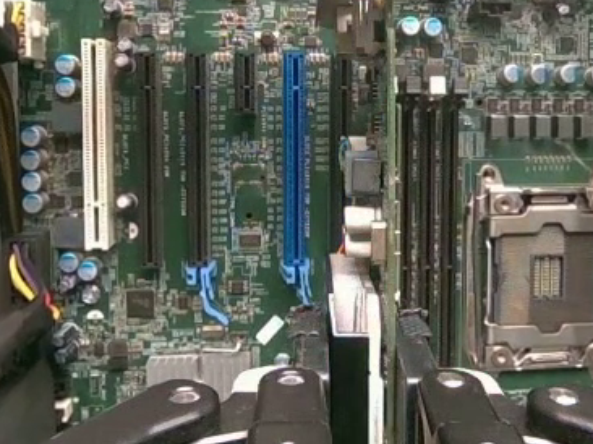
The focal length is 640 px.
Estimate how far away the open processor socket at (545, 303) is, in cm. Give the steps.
True size ≈ 8.3 cm
Endpoints: (545, 187), (545, 368)
Size in pixels = 368 - 187 = 181 px
Depth = focal length · true size / size in pixels = 640 · 8.3 / 181 = 29.3 cm
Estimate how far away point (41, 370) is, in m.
0.249
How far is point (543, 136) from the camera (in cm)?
28.4
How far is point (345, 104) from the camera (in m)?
0.276
